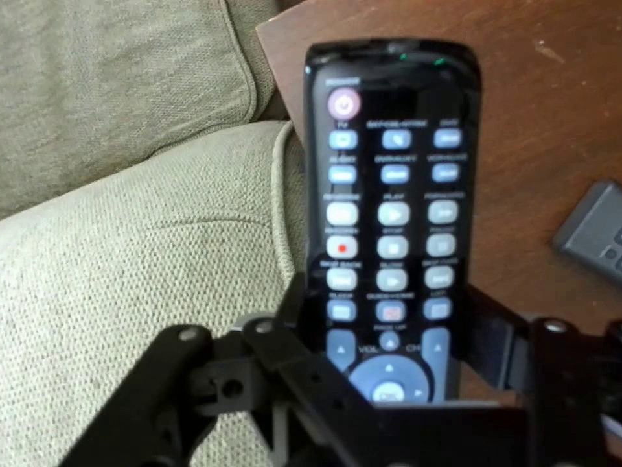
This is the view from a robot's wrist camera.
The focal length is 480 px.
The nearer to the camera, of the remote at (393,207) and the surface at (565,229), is the remote at (393,207).
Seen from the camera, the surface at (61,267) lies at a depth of 25.9 cm.
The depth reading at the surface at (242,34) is 47.4 cm.
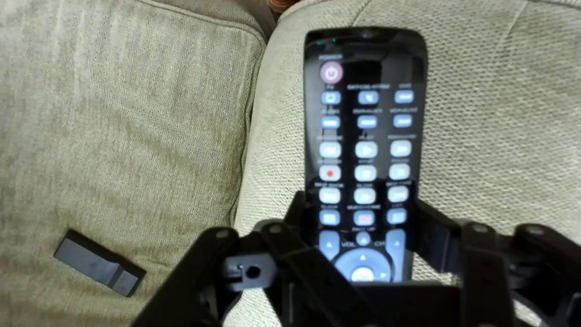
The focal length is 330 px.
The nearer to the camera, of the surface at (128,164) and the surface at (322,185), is the surface at (322,185).
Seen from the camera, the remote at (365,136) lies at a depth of 13.5 cm.
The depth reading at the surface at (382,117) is 13.3 cm.
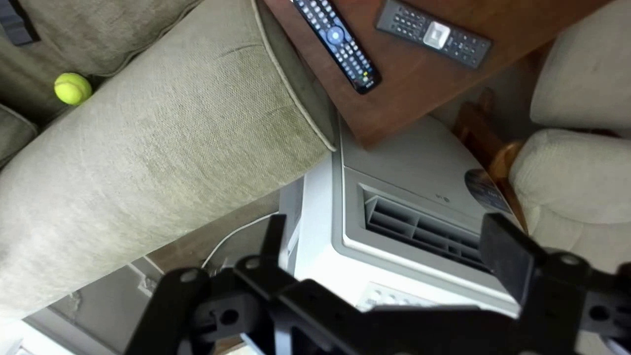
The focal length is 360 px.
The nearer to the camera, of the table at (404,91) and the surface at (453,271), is the surface at (453,271).
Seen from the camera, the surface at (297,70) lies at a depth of 56.8 cm.
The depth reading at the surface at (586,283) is 10.5 cm.
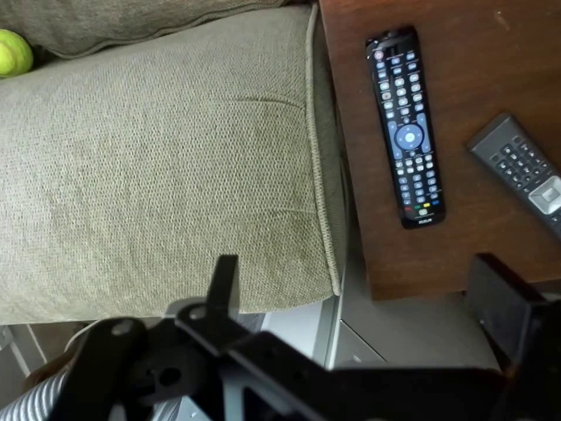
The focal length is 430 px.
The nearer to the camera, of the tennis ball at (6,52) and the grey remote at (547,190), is the grey remote.
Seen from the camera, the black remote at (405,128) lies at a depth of 44.5 cm.
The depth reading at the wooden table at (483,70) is 43.1 cm.
